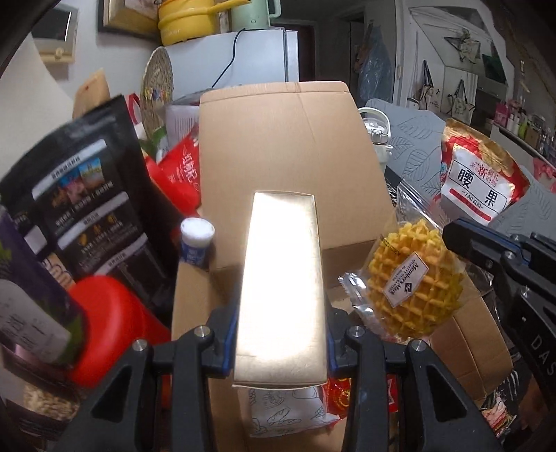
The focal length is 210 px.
Q: Which one is more in the foreground, the open cardboard carton @ (288, 146) or the red lid @ (111, 323)?
A. the red lid B. the open cardboard carton
A: A.
Q: How much farther from the viewer is the spot at (402, 105) than the long gold box @ (281, 289)?
A. 125.4 centimetres B. 34.8 centimetres C. 81.8 centimetres D. 53.4 centimetres
A: A.
Q: camera to the spot at (210, 106) distance pls
A. 3.2 centimetres B. 12.4 centimetres C. 6.3 centimetres D. 24.6 centimetres
A: D.
Q: Camera distance of the spot at (169, 295)?
A. 36.8 centimetres B. 22.8 centimetres
A: B.
